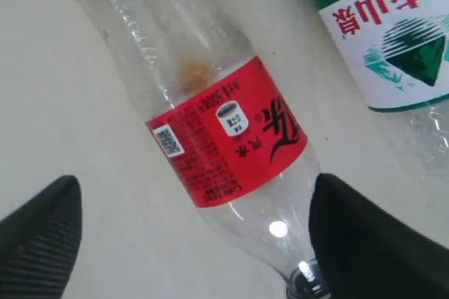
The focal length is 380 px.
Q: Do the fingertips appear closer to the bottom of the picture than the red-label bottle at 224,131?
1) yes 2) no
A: 1
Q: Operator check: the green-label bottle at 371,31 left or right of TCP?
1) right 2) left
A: 1
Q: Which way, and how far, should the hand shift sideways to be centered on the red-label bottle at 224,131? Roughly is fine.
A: right by 12 millimeters
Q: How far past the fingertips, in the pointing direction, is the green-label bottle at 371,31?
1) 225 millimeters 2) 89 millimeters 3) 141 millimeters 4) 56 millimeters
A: 4
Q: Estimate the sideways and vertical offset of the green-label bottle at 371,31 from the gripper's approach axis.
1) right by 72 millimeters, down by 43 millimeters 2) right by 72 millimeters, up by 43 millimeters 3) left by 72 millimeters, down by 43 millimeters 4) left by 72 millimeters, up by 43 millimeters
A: 2
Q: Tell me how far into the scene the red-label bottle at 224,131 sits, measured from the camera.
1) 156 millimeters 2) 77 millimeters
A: 1
